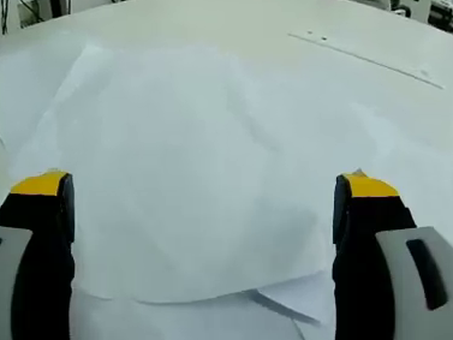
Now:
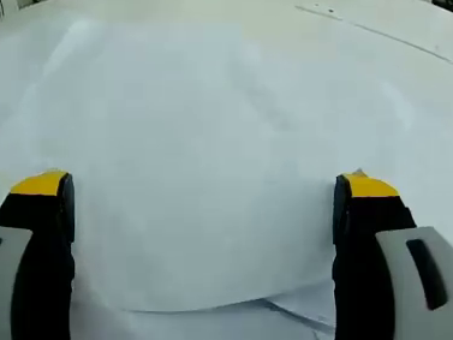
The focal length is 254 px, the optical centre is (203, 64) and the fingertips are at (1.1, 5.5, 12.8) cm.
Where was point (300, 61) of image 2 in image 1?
[292, 91]
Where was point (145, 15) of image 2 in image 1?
[150, 42]
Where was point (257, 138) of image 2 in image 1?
[251, 161]
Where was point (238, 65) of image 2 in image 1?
[233, 90]
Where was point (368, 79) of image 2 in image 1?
[353, 108]
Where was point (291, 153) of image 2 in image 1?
[278, 173]
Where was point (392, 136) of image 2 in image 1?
[374, 159]
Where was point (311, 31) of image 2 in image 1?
[303, 58]
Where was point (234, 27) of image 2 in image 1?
[233, 56]
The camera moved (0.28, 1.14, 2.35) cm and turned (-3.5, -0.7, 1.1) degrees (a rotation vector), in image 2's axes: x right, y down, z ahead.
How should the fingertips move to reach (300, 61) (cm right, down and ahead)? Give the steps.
Match in image 1: (292, 91)
Lens distortion: too large to triangulate
Depth by eye ≈ 22.7 cm
Right of the camera ≈ 9.2 cm
Down from the camera ≈ -0.2 cm
Offset = (right, down, depth) - fingertips = (9.2, -0.2, 22.7) - (1.1, 5.5, 12.8) = (8.1, -5.7, 9.9) cm
If I closed now, would that point be between the fingertips? no
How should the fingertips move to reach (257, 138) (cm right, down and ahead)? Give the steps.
Match in image 1: (251, 161)
Lens distortion: small
Without the rotation = (251, 161) rotated by (3.5, 0.7, -1.1) degrees = (255, 143)
Shift in y = 143 - 138 = 5 px, too small to triangulate
Depth by eye ≈ 14.5 cm
Right of the camera ≈ 3.2 cm
Down from the camera ≈ 4.5 cm
Offset = (right, down, depth) - fingertips = (3.2, 4.5, 14.5) - (1.1, 5.5, 12.8) = (2.1, -1.0, 1.7) cm
If I closed now, would that point be between the fingertips? no
